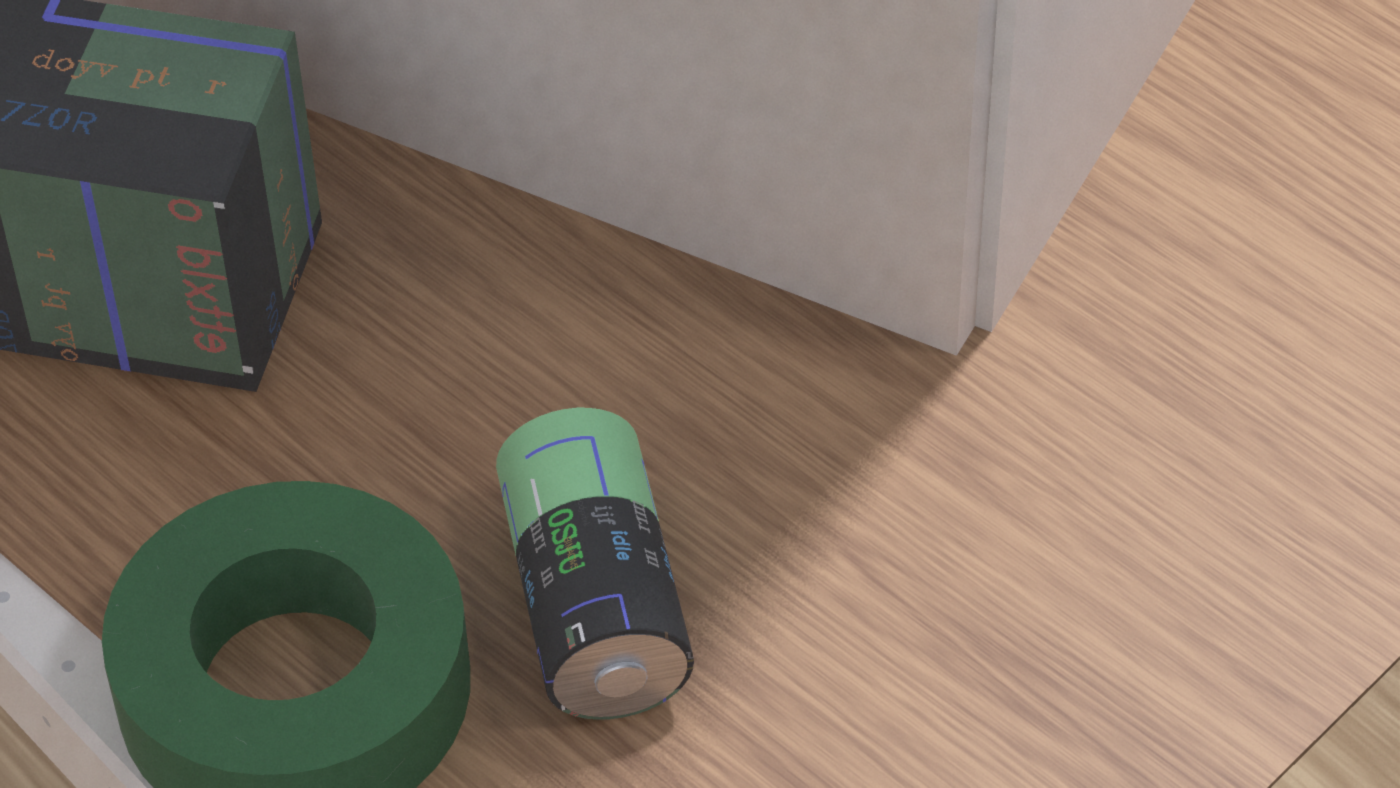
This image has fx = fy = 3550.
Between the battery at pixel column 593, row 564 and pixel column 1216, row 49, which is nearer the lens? battery at pixel column 593, row 564
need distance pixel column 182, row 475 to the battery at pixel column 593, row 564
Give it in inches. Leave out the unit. 3.6
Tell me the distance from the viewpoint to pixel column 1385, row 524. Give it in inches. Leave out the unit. 25.3
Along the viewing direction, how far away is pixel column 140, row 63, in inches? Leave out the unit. 25.4
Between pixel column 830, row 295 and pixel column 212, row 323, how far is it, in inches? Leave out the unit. 4.6
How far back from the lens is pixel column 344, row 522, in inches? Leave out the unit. 24.5
